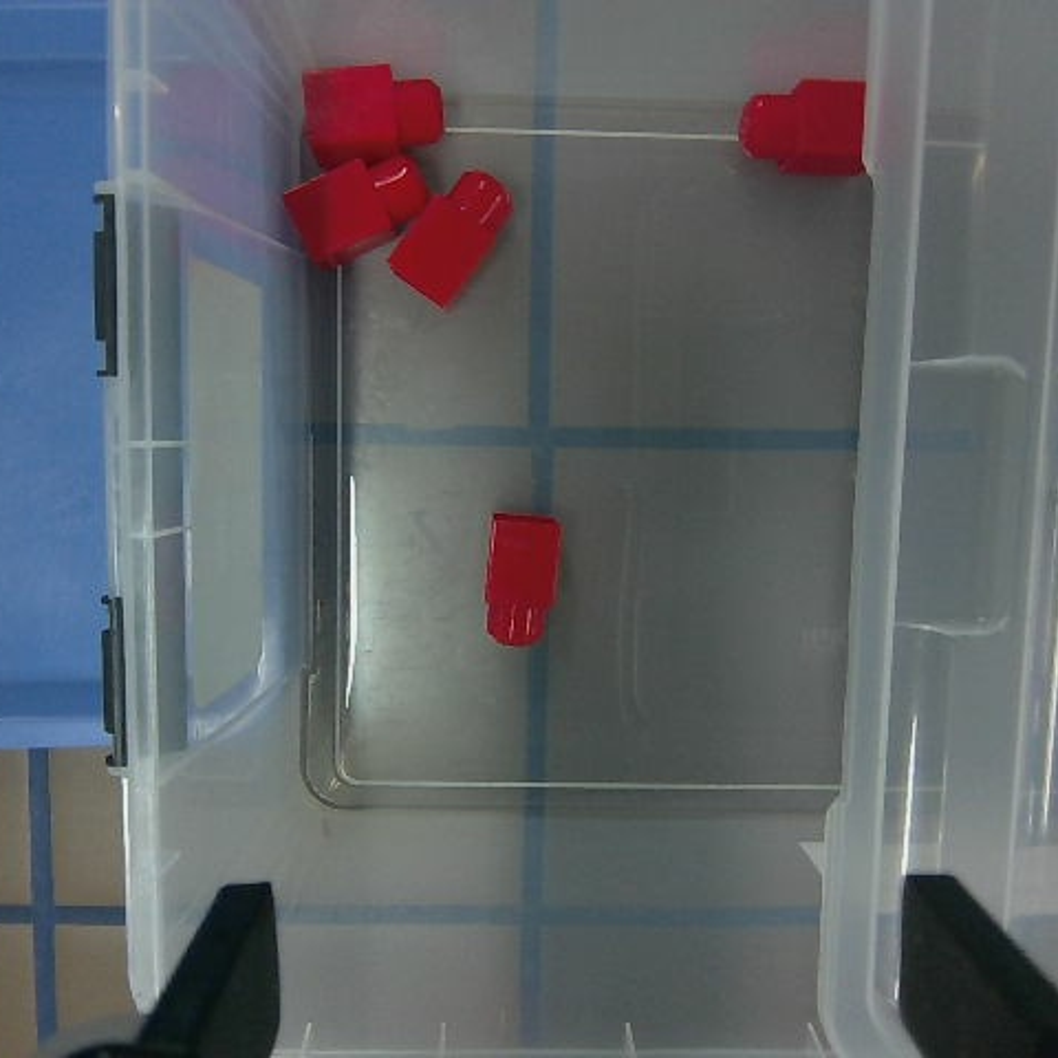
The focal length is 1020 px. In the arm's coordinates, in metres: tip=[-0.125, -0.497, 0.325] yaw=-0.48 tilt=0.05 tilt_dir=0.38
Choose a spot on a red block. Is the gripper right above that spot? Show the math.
Red block: at (523, 563)
Spot straight below the gripper: (513, 616)
Offset right in the image ~ 0.005 m
Offset up in the image ~ 0.024 m
Image right, in the arm's axes = (cos(yaw), sin(yaw)) = (cos(-0.48), sin(-0.48)) = (0.887, -0.462)
Image up, in the arm's axes = (-sin(yaw), cos(yaw)) = (0.462, 0.887)
Move = offset right * image right + offset up * image up = 0.005 * (0.887, -0.462) + 0.024 * (0.462, 0.887) = (0.016, 0.019) m
Target = tip + move = (-0.125, -0.497) + (0.016, 0.019) = (-0.109, -0.478) m
Length of the move = sqrt(0.016**2 + 0.019**2) = 0.025 m
Lined up (within 0.02 m)? 0.025 >= 0.02, so no
